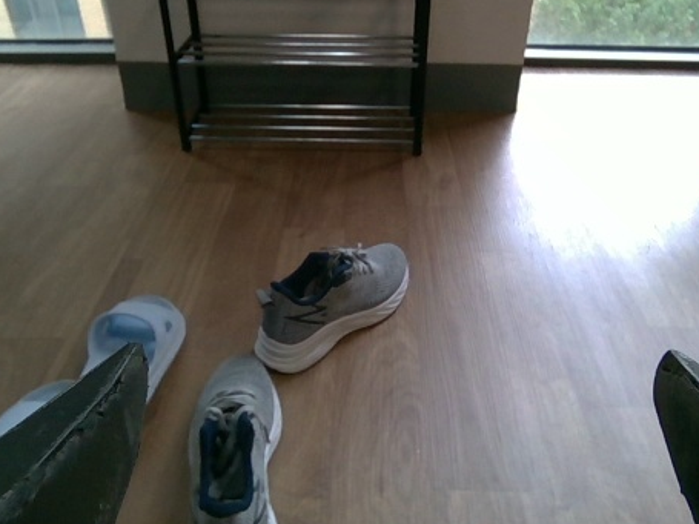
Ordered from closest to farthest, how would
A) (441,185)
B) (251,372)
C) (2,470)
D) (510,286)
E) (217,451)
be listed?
(2,470) < (217,451) < (251,372) < (510,286) < (441,185)

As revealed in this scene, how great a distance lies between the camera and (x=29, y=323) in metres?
0.82

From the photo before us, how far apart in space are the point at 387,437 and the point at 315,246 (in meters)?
0.37

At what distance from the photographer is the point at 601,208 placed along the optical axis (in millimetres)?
1067

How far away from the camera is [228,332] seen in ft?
2.67

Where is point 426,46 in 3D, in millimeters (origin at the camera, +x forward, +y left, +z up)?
(1275, -163, 457)

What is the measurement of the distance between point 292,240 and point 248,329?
8.29 inches

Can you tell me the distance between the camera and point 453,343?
2.624ft

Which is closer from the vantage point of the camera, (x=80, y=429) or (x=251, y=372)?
(x=80, y=429)

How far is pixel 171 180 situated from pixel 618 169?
86.1 cm

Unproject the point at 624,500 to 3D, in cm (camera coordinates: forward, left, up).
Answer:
(62.7, -27.8, -24.1)

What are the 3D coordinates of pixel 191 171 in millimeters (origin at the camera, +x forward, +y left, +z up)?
(1168, 303, 174)

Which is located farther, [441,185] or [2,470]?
[441,185]

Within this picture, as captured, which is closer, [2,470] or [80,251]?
[2,470]

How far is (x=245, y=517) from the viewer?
0.52 m

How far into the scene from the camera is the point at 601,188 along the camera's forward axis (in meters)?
1.12

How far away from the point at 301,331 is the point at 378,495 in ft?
0.70

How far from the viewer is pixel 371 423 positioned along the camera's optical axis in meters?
0.70

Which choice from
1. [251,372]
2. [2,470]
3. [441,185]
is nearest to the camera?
[2,470]

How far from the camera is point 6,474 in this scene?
70 millimetres

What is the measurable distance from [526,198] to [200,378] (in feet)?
2.14

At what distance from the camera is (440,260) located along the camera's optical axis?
94.3cm

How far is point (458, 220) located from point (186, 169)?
529 mm
